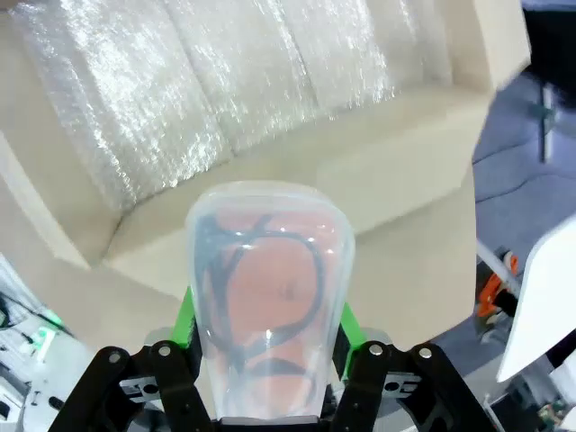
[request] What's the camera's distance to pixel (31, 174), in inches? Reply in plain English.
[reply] The z-distance from the camera to pixel (31, 174) is 7.2 inches.
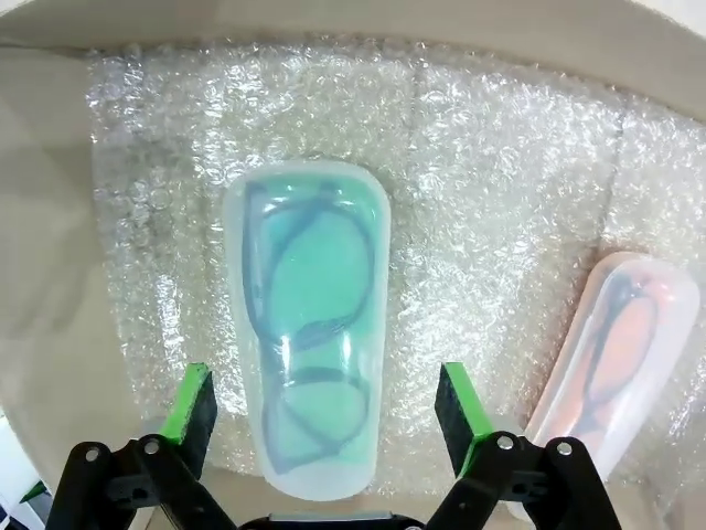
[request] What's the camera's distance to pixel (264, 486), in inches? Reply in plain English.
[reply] The z-distance from the camera to pixel (264, 486) is 8.6 inches.
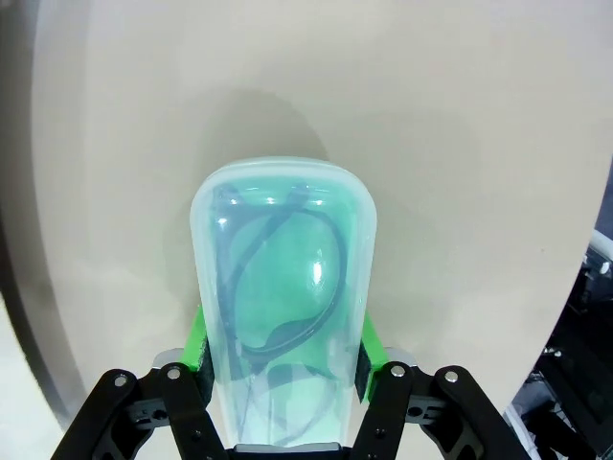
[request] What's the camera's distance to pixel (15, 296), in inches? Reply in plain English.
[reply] The z-distance from the camera to pixel (15, 296) is 6.1 inches.
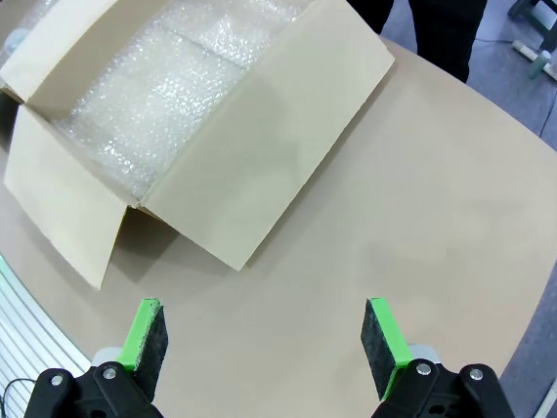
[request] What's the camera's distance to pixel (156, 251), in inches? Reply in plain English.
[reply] The z-distance from the camera to pixel (156, 251) is 16.3 inches.
